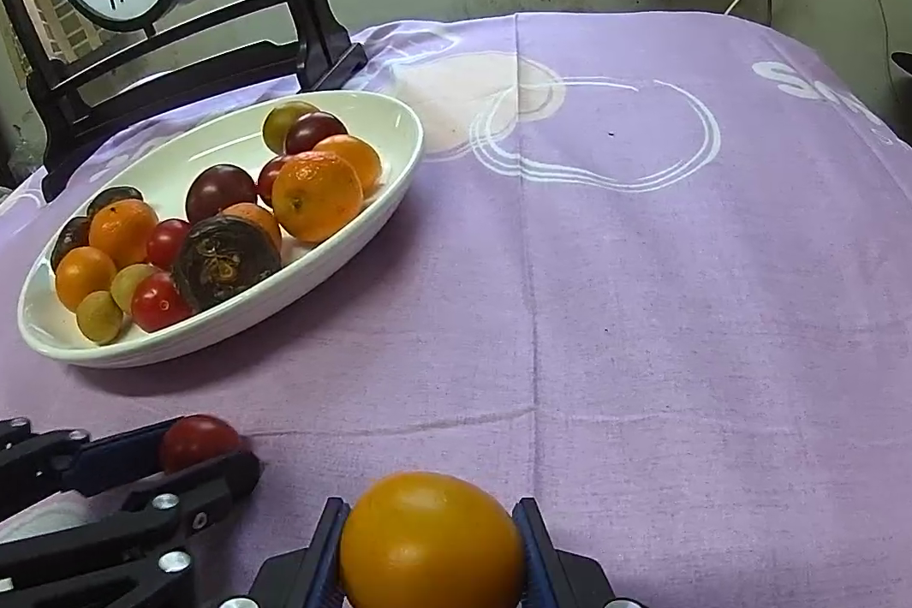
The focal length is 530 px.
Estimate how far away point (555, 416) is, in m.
0.17
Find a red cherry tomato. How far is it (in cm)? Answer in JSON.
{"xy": [165, 238], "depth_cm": 24.0}
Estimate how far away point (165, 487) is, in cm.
13.8
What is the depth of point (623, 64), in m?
0.32
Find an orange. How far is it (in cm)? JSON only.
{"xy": [432, 555], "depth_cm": 9.3}
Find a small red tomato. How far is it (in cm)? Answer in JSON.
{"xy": [194, 439], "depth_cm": 16.9}
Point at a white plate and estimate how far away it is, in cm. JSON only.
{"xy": [232, 138], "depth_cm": 34.5}
